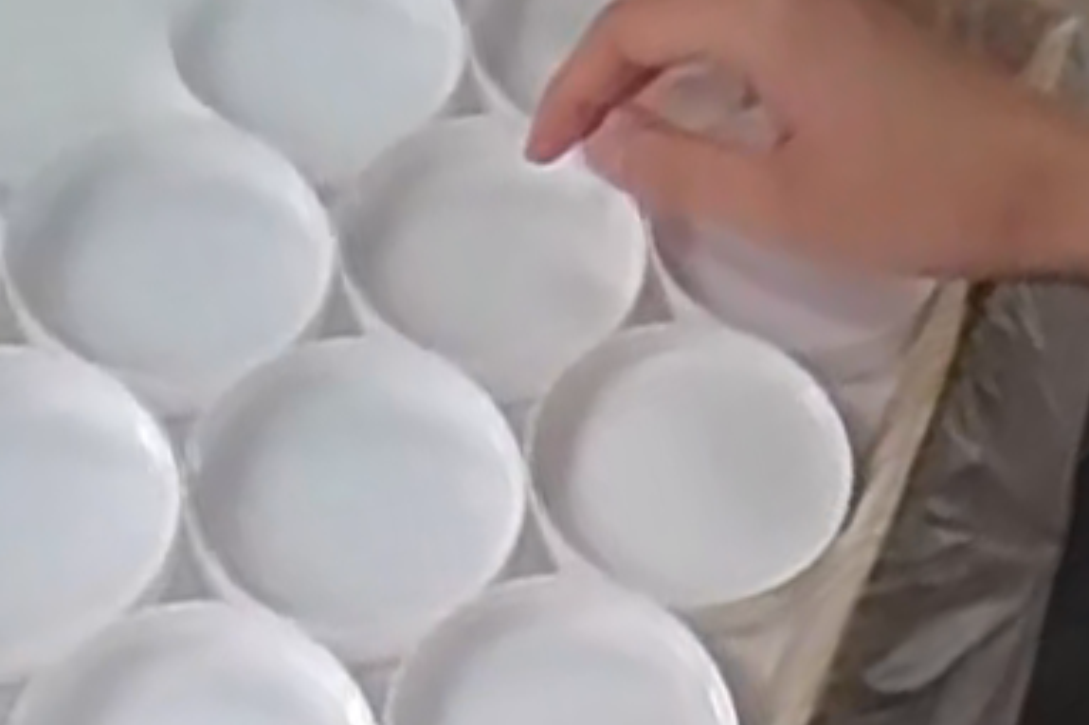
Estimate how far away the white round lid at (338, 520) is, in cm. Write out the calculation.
Endpoints: (245, 375), (470, 601)
Real size ≈ 7.4 cm
Size in the image = √((470 - 245)² + (601 - 375)²) = 319 px
Focal length ≈ 2070 px
Distance = focal length · real size / size in the image = 2070 · 7.4 / 319 = 48.0 cm
